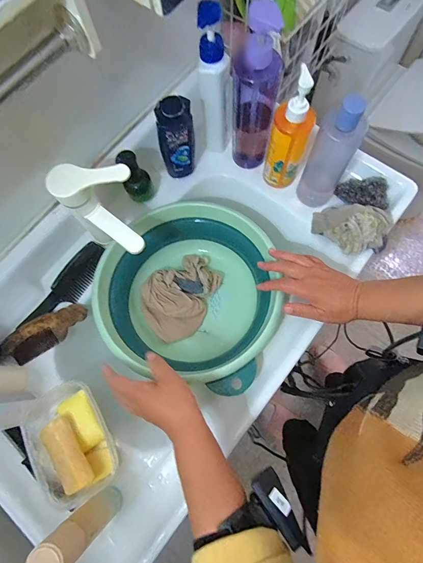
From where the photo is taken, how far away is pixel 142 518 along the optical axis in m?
0.449

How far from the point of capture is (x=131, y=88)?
519mm

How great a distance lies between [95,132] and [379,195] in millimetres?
503

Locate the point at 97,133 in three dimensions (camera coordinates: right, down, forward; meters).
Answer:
(-0.196, -0.254, 0.537)

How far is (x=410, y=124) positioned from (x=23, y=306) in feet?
5.091

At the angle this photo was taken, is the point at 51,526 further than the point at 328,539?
Yes

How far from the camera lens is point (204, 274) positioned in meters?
0.591

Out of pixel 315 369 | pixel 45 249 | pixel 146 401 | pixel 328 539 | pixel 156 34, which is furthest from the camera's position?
pixel 315 369

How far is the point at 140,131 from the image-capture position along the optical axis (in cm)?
56.9

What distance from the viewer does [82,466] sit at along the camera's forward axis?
0.441 metres

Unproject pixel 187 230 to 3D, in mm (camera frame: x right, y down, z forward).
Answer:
(-47, -99, 603)

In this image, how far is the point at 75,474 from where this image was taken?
1.425 feet

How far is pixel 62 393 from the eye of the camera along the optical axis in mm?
488

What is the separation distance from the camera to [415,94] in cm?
119.6

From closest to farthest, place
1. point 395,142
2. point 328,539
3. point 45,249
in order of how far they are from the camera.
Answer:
point 328,539
point 45,249
point 395,142

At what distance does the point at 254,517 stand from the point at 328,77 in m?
1.062

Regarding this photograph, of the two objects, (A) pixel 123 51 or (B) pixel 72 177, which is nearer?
(B) pixel 72 177

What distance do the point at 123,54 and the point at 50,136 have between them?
171mm

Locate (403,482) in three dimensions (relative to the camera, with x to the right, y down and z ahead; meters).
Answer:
(0.142, 0.149, 0.231)

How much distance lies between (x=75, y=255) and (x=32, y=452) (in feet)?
1.050

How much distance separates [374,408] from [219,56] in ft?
1.675

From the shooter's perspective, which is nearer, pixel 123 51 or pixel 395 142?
pixel 123 51

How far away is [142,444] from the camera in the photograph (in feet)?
1.640
